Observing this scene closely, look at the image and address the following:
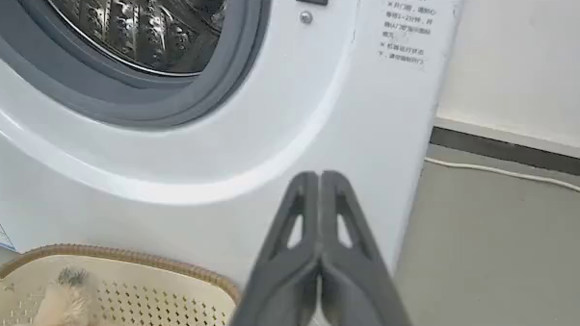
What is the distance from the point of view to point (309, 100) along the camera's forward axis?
1.201 ft

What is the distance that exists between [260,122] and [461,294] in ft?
1.514

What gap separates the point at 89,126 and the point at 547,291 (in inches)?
26.26

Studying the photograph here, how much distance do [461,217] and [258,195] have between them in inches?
19.66

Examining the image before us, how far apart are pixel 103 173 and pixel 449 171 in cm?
62.8

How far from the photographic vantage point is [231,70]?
378 millimetres

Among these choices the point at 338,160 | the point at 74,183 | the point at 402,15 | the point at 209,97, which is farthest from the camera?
the point at 74,183

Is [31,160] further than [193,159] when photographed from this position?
Yes

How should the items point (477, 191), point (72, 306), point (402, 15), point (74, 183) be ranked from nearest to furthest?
point (402, 15), point (72, 306), point (74, 183), point (477, 191)

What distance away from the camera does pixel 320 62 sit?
34.4cm

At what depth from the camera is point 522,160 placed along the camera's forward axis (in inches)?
35.09

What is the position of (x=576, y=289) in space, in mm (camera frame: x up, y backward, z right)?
(-191, -691, 430)

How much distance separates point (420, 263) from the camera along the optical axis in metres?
0.734

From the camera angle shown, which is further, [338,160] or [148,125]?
[148,125]

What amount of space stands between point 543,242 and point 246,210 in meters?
0.565

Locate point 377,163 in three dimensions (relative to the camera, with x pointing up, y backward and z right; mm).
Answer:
(0, -357, 66)

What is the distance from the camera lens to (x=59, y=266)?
0.561 metres

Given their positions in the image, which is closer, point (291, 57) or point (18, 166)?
point (291, 57)

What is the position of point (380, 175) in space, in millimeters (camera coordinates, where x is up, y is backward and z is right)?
(-9, -363, 69)

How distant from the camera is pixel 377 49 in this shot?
303 mm

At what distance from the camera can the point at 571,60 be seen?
29.81 inches

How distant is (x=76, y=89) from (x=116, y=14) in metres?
0.095

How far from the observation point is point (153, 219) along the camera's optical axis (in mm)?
514
